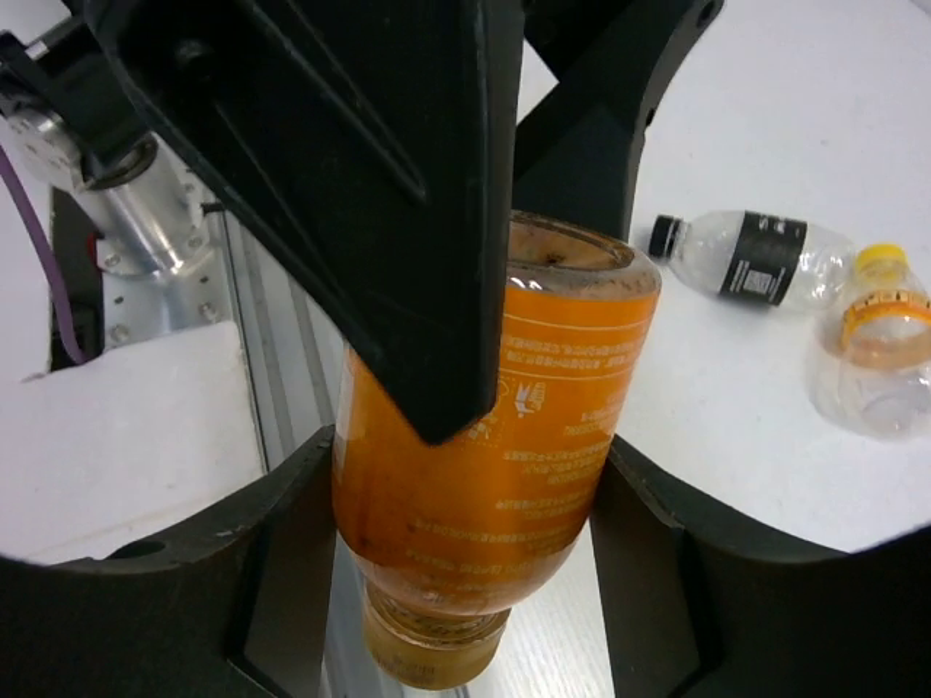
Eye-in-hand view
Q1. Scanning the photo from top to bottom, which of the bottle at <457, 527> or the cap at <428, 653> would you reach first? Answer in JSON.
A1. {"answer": "the bottle"}

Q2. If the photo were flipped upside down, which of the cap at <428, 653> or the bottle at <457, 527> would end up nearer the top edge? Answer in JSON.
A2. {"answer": "the cap"}

